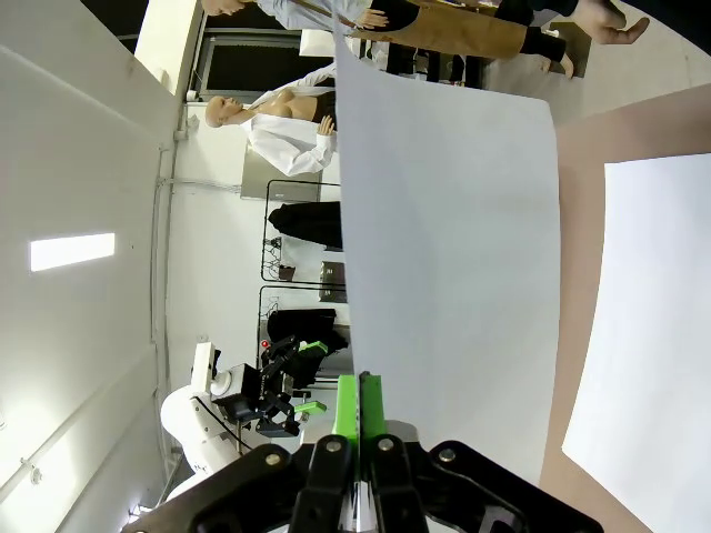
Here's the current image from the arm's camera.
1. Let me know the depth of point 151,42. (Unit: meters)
3.405 m
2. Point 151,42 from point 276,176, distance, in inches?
83.3 in
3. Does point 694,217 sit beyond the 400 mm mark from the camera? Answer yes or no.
No
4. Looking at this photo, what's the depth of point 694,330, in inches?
8.8 in
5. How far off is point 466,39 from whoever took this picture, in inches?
58.6 in
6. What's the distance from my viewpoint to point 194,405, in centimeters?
53.7 cm
